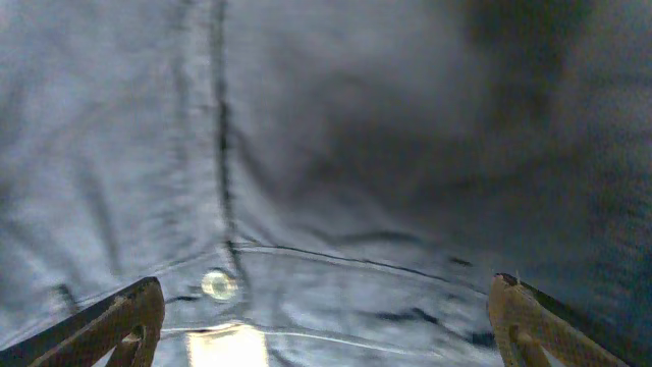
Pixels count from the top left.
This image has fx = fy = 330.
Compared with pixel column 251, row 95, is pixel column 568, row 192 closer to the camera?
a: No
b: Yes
b
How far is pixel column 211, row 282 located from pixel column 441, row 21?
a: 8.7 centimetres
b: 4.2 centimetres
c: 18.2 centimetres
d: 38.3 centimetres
c
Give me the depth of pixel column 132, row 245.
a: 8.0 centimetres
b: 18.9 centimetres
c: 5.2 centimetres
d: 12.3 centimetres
b
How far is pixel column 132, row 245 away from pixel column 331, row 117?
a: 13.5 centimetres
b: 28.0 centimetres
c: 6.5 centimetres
a
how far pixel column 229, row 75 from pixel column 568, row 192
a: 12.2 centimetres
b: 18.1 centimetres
b
